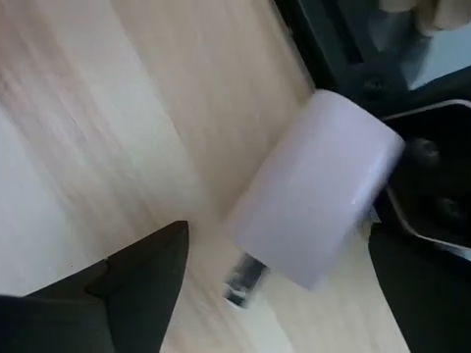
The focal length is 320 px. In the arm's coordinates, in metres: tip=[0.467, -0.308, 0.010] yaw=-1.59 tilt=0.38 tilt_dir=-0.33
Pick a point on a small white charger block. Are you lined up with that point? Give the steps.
Small white charger block: pixel (302, 206)
Going straight down, the gripper lands at: (277, 235)
Error right in the picture ≈ 0.003 m
Error up in the picture ≈ 0.011 m
Picture right, in the arm's axes = (cos(yaw), sin(yaw)) = (cos(-1.59), sin(-1.59)) = (-0.019, -1.000)
Picture up, in the arm's axes = (-sin(yaw), cos(yaw)) = (1.000, -0.019)
Move = error right × picture right + error up × picture up = 0.003 × (-0.019, -1.000) + 0.011 × (1.000, -0.019) = (0.011, -0.003) m
Goal = tip + move = (0.467, -0.308) + (0.011, -0.003) = (0.478, -0.311) m
Distance to move = √(0.011² + (-0.003)²) = 0.011 m
Lined up (within 0.02 m)? 0.011 < 0.02, so yes
